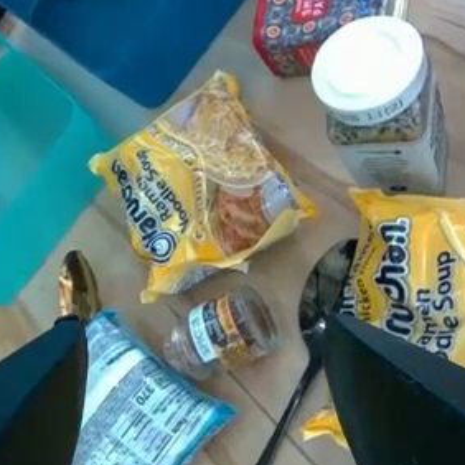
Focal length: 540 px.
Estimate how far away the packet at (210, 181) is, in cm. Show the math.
True size ~ 9.9 cm
Edge pixels: (130, 231), (265, 148)
Apparent size = sqrt((265 - 130)**2 + (231 - 148)**2) = 158 px
Depth = focal length * true size / apparent size = 540 * 9.9 / 158 = 33.8 cm
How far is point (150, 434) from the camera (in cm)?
30.0
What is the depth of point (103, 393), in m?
0.315
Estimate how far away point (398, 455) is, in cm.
8.0
